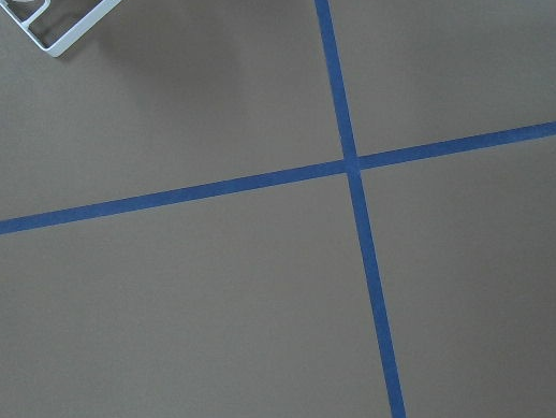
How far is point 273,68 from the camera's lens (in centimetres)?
36.5

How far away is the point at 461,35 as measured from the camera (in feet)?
1.18

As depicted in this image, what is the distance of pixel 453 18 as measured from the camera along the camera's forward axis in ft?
1.18

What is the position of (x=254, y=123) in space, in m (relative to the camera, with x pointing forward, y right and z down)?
(0.364, -0.017, -0.063)

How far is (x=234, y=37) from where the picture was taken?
1.203 ft

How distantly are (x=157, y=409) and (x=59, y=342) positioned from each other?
3.37 inches

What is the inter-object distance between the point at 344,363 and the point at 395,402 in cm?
4.5

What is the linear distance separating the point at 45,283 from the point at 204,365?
0.13 meters

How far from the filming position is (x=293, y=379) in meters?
0.36

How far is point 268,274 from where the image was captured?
1.181 feet

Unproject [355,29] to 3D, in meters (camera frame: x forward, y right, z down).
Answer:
(0.363, 0.057, -0.132)

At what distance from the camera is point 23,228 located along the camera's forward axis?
0.37 metres

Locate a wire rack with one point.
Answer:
(55,3)

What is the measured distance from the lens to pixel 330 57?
363mm

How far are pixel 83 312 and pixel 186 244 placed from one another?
8.9cm
